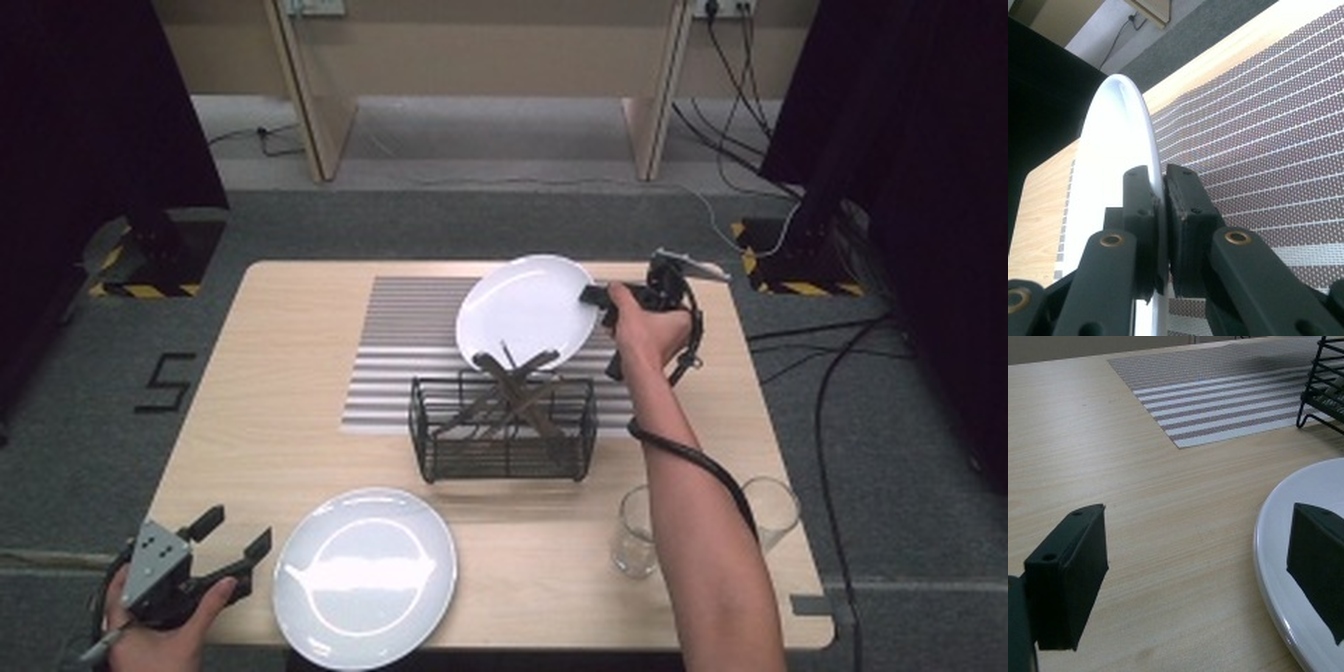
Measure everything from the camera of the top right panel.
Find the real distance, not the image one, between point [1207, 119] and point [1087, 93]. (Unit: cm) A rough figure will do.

Approx. 136 cm.

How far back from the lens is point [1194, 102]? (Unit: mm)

Approx. 289 mm.

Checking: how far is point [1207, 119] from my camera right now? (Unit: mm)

Approx. 271 mm.

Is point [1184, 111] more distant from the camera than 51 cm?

No.

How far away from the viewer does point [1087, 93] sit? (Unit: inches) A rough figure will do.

Approx. 59 in.

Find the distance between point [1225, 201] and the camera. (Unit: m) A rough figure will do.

Approx. 0.23 m.

